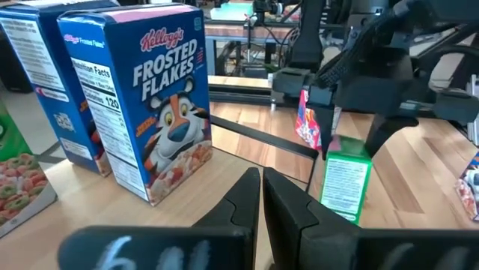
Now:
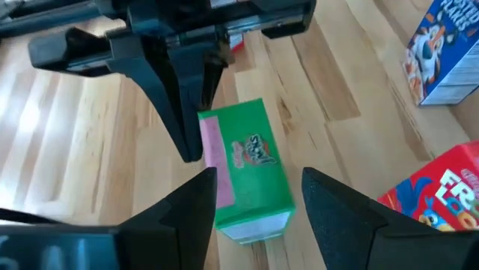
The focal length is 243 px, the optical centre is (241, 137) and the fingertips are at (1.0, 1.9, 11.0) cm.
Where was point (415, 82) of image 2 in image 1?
[468, 202]
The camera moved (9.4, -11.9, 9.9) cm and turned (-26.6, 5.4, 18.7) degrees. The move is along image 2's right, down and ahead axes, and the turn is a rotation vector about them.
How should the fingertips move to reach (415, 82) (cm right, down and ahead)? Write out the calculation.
Same point in image 1: (468, 202)
Lens distortion: small
Without the rotation = (468, 202) rotated by (26.6, -5.4, -18.7) degrees = (429, 17)
Shift in y = 17 − 82 = -65 px
Pixels from centre = 17 − 137 = -120 px
Depth = (focal length × move down − pixels from centre × move ahead) ÷ shift = (243 × (-11.9) − (-120) × 9.9) ÷ (-65) = (-2891.7 − (-1188)) ÷ (-65) = -1703.7 ÷ (-65) = 26.2 cm
Right of the camera ≈ 19.0 cm
Down from the camera ≈ -5.9 cm
Offset = (right, down, depth) − fingertips = (19.0, -5.9, 26.2) − (1.0, 1.9, 11.0) = (18.0, -7.8, 15.2) cm
Between the fingers? no
